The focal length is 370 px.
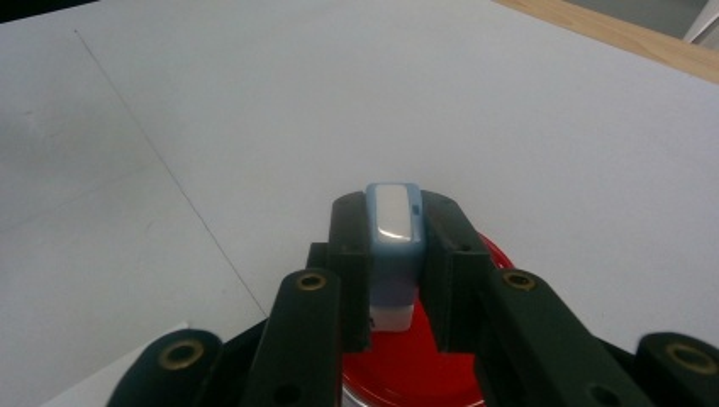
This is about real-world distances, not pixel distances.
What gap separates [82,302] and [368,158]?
0.464 feet

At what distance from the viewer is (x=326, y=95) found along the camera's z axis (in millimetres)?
233

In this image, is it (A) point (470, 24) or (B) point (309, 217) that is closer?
(B) point (309, 217)

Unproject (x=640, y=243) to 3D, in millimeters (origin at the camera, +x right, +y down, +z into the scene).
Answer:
(122, 18, 159)

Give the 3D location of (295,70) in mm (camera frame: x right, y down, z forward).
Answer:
(-43, -91, 252)

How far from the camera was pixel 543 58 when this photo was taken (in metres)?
0.256

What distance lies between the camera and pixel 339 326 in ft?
0.199

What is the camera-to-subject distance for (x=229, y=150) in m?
0.203

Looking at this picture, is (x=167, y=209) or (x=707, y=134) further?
(x=707, y=134)

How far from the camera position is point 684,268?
150 millimetres

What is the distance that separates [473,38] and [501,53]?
1.08 inches

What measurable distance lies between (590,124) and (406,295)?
0.594 ft

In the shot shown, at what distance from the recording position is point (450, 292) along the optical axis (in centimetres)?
7.2

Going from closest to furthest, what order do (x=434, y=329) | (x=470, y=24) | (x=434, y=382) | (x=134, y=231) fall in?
(x=434, y=329)
(x=434, y=382)
(x=134, y=231)
(x=470, y=24)

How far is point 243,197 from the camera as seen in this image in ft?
0.592

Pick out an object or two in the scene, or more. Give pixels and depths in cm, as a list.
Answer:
- round red ink dish (407,368): 11.7 cm

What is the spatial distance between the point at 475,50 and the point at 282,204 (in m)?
0.187

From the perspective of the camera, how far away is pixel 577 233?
0.163 meters
